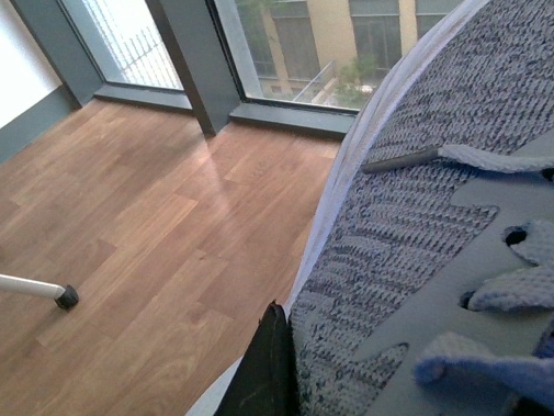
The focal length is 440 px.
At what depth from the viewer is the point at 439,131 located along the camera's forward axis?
10.0 cm

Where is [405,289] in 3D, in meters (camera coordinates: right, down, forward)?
(0.022, 0.014, 0.076)

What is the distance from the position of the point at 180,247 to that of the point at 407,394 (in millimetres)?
1054

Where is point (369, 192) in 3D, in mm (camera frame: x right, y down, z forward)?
(20, -3, 99)

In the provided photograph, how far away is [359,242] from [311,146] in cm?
121.5

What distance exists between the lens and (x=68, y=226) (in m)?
1.283

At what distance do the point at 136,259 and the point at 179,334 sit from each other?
0.960ft

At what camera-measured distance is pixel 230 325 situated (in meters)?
0.867

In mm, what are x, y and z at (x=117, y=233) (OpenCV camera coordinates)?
(-447, 71, 1199)

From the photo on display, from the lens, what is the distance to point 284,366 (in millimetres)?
72

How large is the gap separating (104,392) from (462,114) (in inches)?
35.40

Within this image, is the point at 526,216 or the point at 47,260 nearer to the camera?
the point at 526,216

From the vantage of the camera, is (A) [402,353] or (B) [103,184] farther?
(B) [103,184]

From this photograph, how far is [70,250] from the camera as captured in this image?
119.0cm

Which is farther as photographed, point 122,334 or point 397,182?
point 122,334

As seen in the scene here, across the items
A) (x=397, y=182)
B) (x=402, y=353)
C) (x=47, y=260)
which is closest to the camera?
(x=402, y=353)

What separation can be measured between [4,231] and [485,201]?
5.146 ft

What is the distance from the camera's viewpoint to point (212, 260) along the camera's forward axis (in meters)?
1.020

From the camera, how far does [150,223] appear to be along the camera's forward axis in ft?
3.916

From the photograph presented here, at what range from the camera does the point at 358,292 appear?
0.266 ft

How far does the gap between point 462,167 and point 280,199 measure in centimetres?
104.7

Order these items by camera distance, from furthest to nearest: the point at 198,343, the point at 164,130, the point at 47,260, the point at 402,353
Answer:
1. the point at 164,130
2. the point at 47,260
3. the point at 198,343
4. the point at 402,353

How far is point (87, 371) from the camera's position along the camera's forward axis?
2.847 ft
